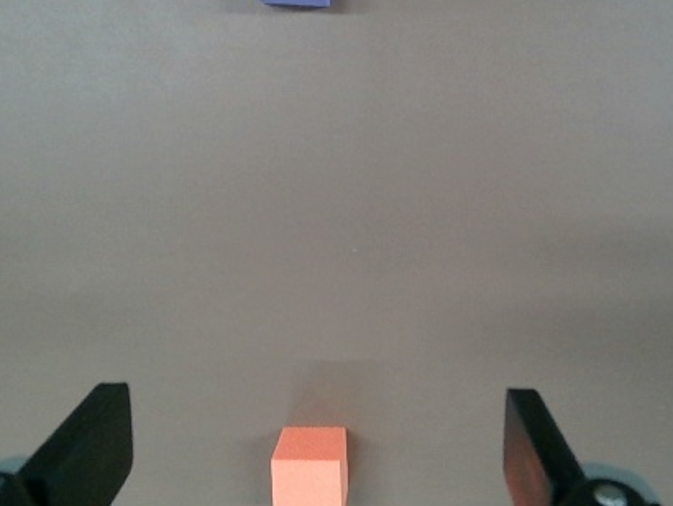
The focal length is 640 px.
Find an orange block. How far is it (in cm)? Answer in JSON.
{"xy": [307, 465], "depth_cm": 54.8}
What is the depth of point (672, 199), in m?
0.558
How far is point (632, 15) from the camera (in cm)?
54.3
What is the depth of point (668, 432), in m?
0.581
